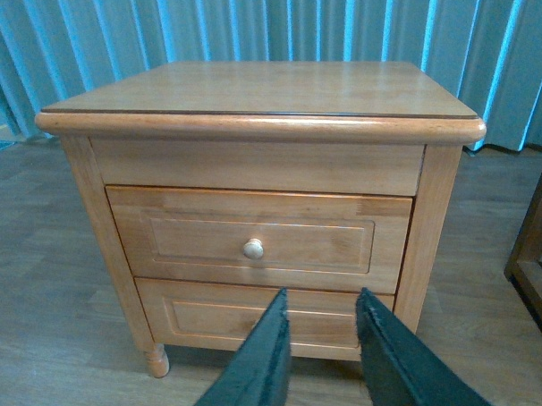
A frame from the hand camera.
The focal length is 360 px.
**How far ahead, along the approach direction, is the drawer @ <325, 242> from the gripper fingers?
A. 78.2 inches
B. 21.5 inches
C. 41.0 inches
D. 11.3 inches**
D

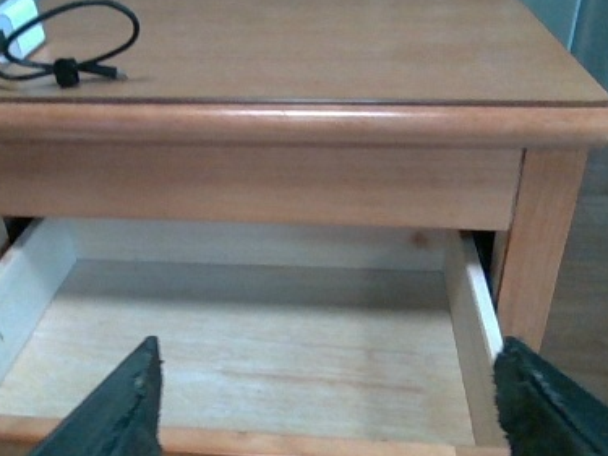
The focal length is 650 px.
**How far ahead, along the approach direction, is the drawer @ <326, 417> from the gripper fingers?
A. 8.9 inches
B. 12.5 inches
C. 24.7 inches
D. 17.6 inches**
A

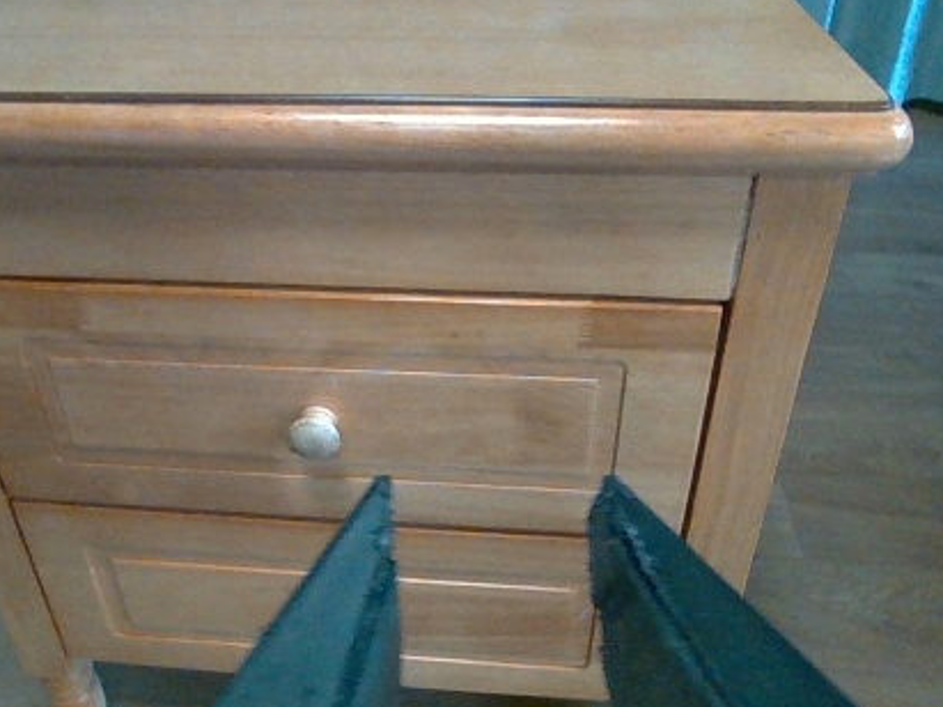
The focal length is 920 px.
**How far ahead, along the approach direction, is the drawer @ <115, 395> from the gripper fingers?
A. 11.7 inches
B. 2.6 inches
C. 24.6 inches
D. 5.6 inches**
A

